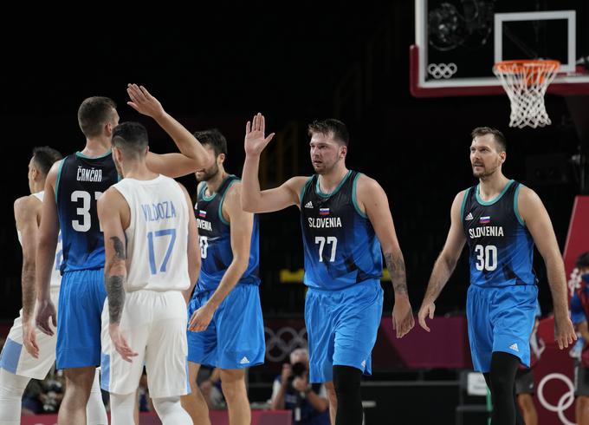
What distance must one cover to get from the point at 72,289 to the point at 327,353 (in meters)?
1.99

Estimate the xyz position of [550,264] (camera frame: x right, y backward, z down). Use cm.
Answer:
(182, -1394, 37)

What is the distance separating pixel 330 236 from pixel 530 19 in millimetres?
7948

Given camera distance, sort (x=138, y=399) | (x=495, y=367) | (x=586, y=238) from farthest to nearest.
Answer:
(x=586, y=238) → (x=138, y=399) → (x=495, y=367)

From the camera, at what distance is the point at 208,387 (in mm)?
22297

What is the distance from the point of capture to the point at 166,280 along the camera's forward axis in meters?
11.8

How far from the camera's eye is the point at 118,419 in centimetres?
1163

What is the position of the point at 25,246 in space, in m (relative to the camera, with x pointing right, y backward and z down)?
(-1.94, -14.16, 0.25)

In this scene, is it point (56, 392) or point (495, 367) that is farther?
point (56, 392)

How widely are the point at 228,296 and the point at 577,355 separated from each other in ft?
18.7

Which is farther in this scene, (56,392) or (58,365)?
(56,392)

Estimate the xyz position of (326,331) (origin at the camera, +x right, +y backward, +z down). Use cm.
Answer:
(22, -1377, 83)

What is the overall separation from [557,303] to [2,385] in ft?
13.4

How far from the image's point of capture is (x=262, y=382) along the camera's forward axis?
28547 millimetres

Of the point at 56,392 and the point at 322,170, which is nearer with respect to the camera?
the point at 322,170

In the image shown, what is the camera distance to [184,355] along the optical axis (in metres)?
11.9

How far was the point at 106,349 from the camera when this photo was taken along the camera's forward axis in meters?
11.8

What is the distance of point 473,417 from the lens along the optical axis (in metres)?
22.6

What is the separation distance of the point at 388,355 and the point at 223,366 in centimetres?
1180

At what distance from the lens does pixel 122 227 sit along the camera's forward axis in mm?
11617

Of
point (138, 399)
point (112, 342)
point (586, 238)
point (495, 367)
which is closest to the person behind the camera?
point (112, 342)

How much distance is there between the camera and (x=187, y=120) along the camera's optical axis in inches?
1726

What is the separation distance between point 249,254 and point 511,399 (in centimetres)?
311
